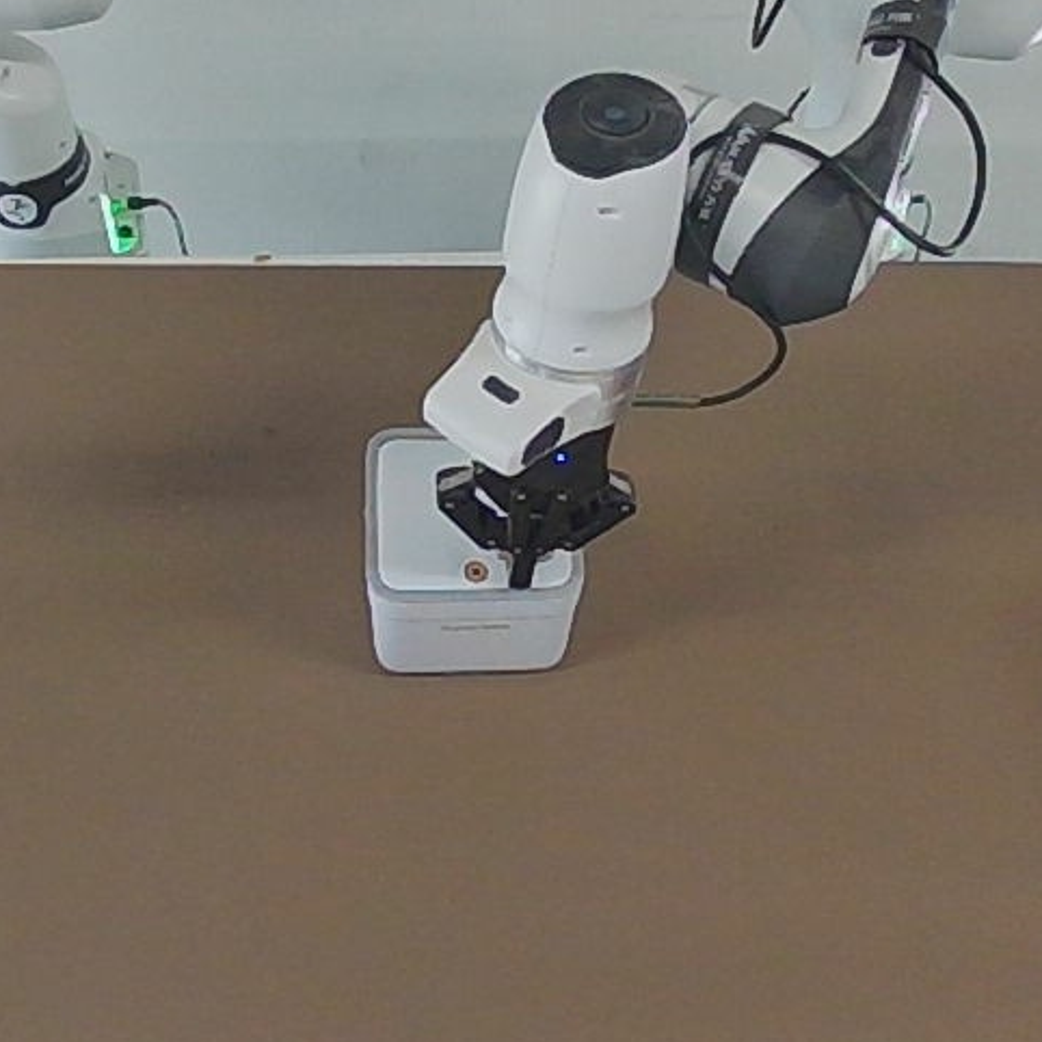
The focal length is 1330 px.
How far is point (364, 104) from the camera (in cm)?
184.8
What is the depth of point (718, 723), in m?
0.97
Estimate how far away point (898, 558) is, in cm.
106.5
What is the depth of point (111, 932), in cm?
87.8
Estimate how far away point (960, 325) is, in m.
1.21
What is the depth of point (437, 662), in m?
0.96
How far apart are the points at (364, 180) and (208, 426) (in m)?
0.93
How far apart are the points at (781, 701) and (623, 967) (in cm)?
23.8
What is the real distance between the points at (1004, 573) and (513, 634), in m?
0.41
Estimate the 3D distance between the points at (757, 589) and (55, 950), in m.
0.58
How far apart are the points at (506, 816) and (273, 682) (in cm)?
20.1
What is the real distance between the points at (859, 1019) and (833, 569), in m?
0.35
